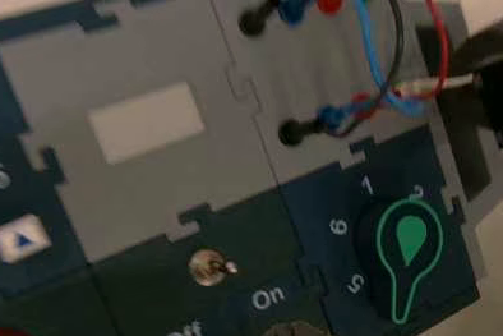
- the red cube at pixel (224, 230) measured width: Not in frame.
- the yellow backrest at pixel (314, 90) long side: Yellow backrest not found.
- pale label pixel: (147, 123)
